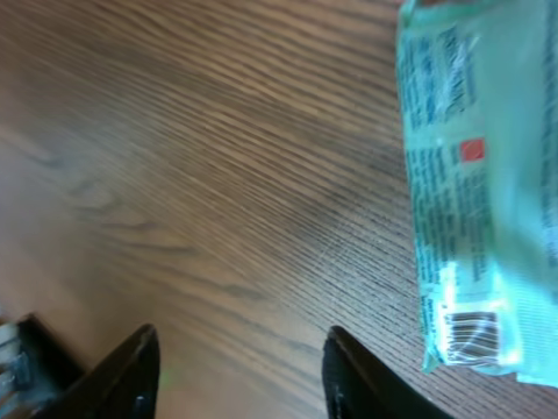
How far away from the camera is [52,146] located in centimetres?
25.2

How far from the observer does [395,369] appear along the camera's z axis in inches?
6.56

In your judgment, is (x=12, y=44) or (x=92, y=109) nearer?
(x=92, y=109)

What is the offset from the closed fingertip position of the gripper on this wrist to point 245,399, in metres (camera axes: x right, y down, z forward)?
(-0.010, 0.080, 0.131)

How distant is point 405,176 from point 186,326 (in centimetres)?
16.3

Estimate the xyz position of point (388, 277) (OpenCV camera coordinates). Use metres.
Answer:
(0.043, 0.027, 0.156)

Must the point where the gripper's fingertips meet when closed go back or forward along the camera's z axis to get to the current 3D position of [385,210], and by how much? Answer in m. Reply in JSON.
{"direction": "forward", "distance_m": 0.053}

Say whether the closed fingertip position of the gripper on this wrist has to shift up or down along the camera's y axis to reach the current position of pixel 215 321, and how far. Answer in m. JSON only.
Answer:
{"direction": "down", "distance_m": 0.031}

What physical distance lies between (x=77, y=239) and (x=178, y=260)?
0.356ft

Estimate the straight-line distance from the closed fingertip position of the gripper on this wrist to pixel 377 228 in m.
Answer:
0.079

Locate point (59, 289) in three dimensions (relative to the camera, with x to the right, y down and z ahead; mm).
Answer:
(-193, 70, 313)

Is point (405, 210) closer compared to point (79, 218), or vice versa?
point (405, 210)

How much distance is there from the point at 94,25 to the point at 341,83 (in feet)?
0.476

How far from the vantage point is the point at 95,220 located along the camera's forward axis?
0.251 m

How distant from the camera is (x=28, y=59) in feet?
0.774

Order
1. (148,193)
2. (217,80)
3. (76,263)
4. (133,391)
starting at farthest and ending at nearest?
(76,263) → (148,193) → (217,80) → (133,391)

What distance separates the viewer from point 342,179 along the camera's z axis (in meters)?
0.152

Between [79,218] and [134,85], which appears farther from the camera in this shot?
[79,218]

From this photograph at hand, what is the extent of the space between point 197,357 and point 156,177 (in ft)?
0.389

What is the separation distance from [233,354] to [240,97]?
0.144 metres

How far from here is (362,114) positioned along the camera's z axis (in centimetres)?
14.1

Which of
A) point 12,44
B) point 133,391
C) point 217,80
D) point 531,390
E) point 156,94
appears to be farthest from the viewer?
point 12,44

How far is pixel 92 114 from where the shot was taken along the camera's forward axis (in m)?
0.219

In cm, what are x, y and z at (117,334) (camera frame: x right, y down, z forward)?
(-12.6, 9.8, 28.4)

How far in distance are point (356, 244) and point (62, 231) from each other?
23.6 cm

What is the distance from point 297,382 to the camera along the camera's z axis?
19.9cm

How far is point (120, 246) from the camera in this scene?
245 mm
